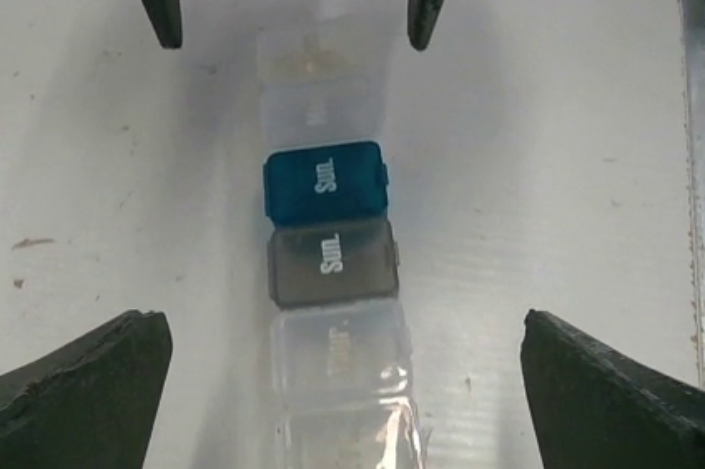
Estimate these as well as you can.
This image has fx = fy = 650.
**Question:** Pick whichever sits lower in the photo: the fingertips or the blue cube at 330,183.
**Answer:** the fingertips

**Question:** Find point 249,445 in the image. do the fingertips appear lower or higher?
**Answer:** higher

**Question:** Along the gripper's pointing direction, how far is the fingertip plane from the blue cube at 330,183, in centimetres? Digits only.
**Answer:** 7.1

